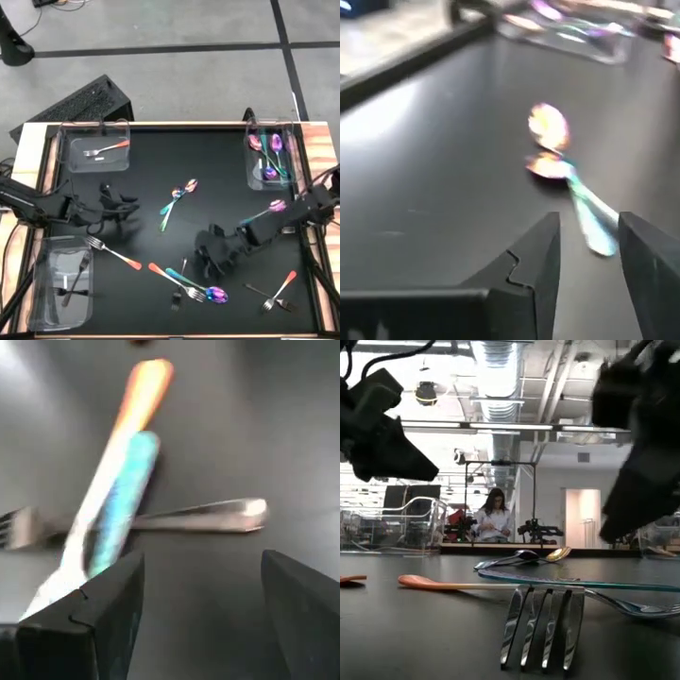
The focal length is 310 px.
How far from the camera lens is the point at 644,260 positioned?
0.247 feet

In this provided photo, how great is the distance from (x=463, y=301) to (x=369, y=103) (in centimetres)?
38.9

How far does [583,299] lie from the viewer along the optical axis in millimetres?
194

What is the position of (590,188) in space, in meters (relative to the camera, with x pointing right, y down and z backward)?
(0.072, 0.016, -0.263)

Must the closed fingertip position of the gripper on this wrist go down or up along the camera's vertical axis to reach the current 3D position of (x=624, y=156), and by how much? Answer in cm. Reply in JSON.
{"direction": "up", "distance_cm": 3.4}

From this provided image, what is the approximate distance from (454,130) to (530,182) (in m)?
0.11

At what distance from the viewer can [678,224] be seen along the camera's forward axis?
0.23 metres

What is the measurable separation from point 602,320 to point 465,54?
41.4 cm

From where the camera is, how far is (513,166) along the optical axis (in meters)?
0.29

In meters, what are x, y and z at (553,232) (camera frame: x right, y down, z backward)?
(0.013, 0.018, -0.085)

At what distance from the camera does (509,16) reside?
53.1cm

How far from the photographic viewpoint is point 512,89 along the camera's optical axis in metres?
0.39

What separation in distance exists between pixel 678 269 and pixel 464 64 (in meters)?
0.43

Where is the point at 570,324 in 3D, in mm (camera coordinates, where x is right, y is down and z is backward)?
(37, 95, -183)

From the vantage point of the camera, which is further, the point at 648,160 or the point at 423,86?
the point at 423,86

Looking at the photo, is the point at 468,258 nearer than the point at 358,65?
Yes

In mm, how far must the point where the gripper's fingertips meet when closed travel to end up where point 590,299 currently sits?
111

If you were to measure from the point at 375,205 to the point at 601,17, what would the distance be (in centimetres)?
48.5

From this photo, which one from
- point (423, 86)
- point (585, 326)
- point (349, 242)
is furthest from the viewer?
point (423, 86)

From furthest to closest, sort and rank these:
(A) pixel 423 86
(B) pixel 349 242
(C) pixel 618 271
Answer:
(A) pixel 423 86 → (B) pixel 349 242 → (C) pixel 618 271

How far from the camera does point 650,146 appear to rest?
0.984 feet

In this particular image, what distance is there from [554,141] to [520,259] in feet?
0.78

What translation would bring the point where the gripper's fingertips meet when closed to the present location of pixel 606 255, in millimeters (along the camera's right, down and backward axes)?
(42, 42, -109)

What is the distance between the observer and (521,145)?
312mm

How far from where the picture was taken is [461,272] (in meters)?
0.22

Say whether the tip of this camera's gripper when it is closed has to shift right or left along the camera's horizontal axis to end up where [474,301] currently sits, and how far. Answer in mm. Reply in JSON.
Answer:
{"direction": "left", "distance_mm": 33}
